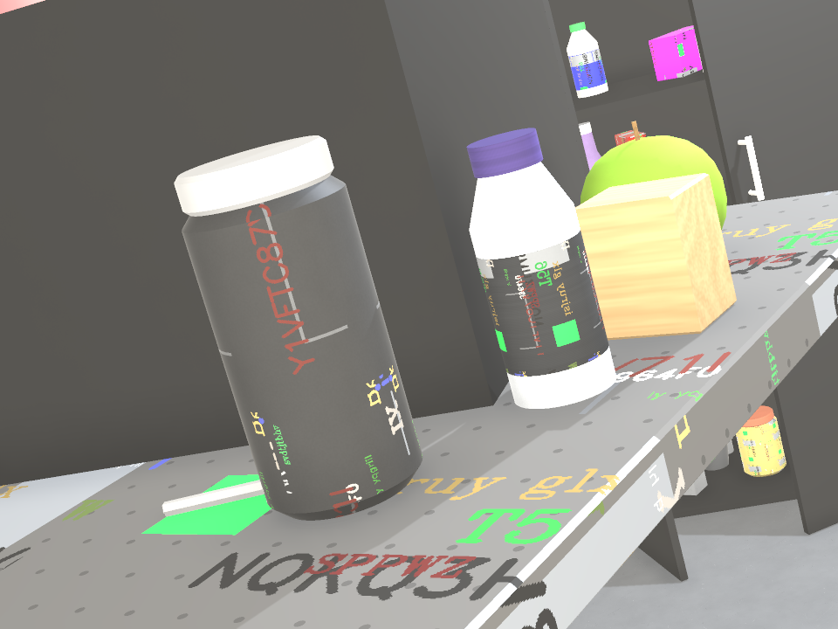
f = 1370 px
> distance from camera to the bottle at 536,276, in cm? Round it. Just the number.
57
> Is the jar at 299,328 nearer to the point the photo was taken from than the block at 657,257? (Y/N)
Y
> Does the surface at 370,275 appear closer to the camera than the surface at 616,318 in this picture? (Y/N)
Y
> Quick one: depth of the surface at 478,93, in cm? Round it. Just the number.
68
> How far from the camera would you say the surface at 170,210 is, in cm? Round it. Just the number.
62
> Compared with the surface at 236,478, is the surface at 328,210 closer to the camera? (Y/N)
Y
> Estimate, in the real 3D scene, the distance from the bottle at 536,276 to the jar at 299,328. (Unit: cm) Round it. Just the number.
12
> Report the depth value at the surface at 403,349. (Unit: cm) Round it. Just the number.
61
